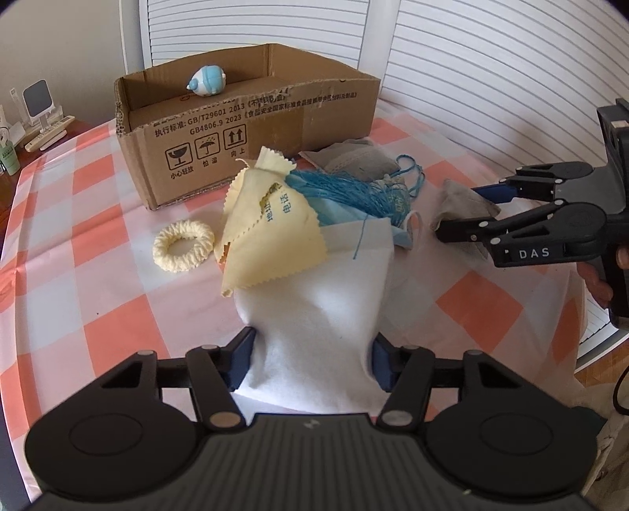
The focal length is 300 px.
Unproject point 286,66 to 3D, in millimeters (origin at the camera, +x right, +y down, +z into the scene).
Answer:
(-37, -295, 368)

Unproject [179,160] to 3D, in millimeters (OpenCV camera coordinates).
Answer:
(-99, -77, 195)

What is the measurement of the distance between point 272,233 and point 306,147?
0.163m

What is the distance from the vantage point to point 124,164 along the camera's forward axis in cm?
25.8

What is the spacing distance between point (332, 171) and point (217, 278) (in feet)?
0.443

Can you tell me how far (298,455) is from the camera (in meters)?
0.047

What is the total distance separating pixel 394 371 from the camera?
9.4cm

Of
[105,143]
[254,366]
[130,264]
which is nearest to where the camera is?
[254,366]

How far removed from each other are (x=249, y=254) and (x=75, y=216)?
0.209m

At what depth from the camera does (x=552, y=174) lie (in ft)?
0.569

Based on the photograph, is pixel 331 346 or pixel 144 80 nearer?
pixel 331 346

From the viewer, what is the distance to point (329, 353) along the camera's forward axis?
0.397 feet

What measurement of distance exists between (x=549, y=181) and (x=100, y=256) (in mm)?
360

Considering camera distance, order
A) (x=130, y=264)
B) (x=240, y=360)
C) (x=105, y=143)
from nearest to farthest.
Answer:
(x=240, y=360)
(x=130, y=264)
(x=105, y=143)

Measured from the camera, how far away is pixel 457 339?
0.169 meters

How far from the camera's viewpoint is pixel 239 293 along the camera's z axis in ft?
0.442

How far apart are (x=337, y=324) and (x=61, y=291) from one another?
0.668ft

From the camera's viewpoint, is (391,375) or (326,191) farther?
(326,191)

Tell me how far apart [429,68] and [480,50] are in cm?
9.5

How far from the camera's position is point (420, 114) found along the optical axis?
1.415 feet

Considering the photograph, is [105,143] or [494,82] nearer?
[105,143]

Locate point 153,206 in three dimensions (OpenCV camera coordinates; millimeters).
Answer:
(-127, -45, 208)

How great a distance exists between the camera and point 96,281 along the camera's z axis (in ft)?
0.563
